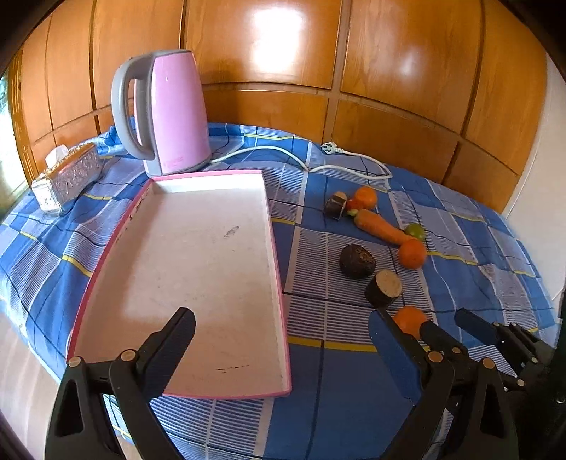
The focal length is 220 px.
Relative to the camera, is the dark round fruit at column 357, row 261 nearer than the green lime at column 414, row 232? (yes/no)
Yes.
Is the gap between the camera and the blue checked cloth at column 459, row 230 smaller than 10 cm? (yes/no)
No.
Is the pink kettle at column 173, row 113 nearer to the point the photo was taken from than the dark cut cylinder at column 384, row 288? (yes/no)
No.
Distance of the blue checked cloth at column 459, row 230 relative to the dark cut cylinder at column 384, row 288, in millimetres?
roughly 318 mm
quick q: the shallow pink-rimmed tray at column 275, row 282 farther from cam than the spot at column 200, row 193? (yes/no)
No.
